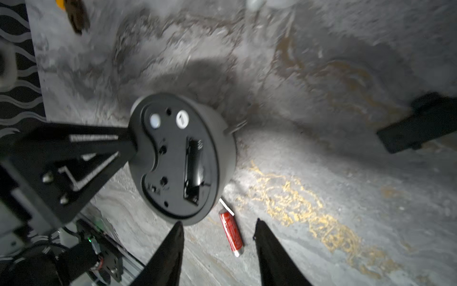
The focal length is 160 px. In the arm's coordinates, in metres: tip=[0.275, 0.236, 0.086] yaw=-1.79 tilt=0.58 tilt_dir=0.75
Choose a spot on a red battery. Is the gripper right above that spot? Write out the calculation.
Red battery: at (231, 230)
Spot straight below the gripper: (259, 182)
Error right in the picture ≈ -0.027 m
Error up in the picture ≈ -0.054 m
Picture right, in the arm's axes = (cos(yaw), sin(yaw)) = (cos(-1.79), sin(-1.79)) = (-0.217, -0.976)
Picture up, in the arm's axes = (-sin(yaw), cos(yaw)) = (0.976, -0.217)
Move = error right × picture right + error up × picture up = -0.027 × (-0.217, -0.976) + (-0.054) × (0.976, -0.217) = (-0.047, 0.038) m
Goal = tip + move = (0.275, 0.236) + (-0.047, 0.038) = (0.228, 0.274) m
Distance to move = √((-0.047)² + 0.038²) = 0.060 m
Lined up (within 0.02 m)? 0.060 ≥ 0.02, so no
